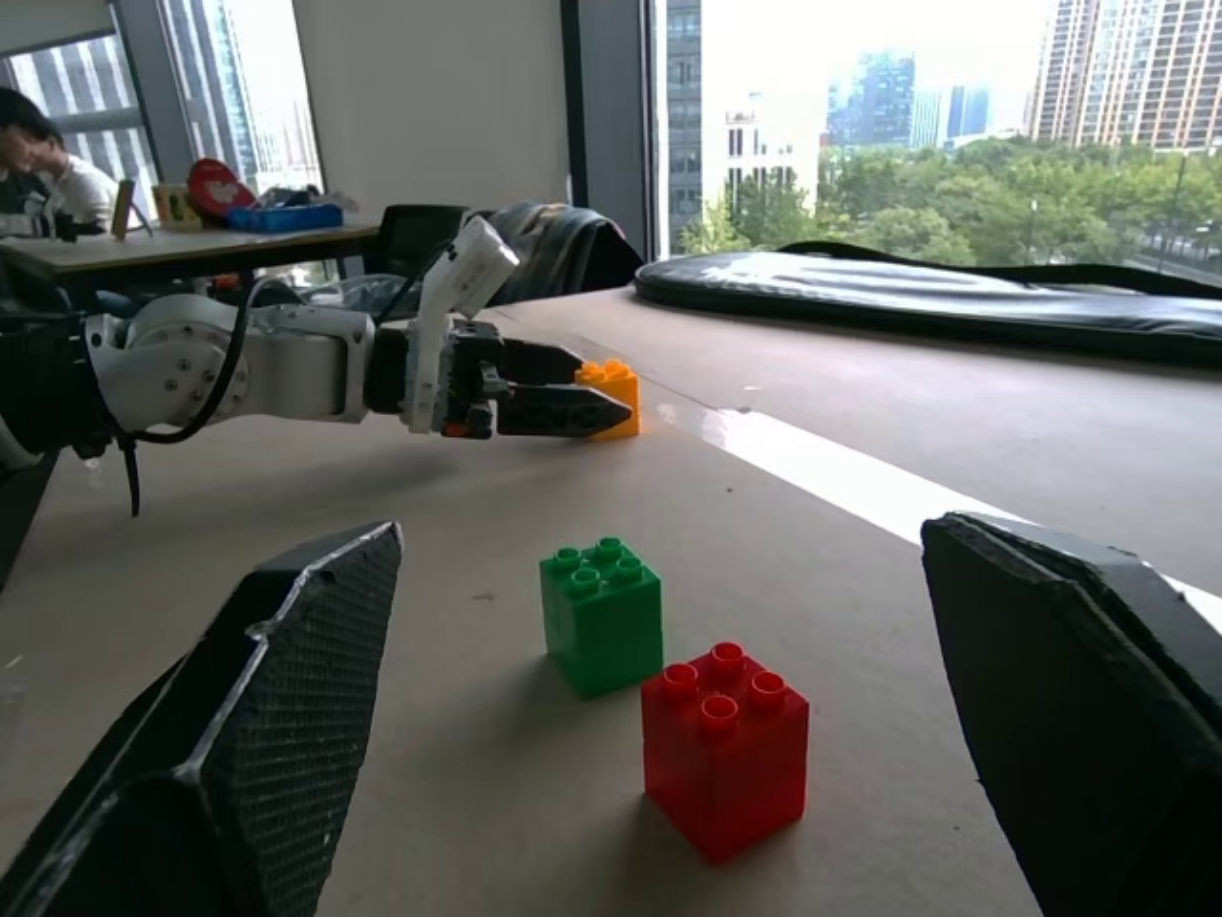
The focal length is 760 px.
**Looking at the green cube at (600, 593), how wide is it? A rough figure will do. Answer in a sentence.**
To fit around the green cube at (600, 593), the fingers should spread 4 cm.

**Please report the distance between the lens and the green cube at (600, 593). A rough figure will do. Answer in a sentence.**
Relative to the camera, the green cube at (600, 593) sits at a depth of 24 cm.

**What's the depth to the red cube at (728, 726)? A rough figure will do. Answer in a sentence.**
From where the picture was taken, the red cube at (728, 726) is about 17 cm away.

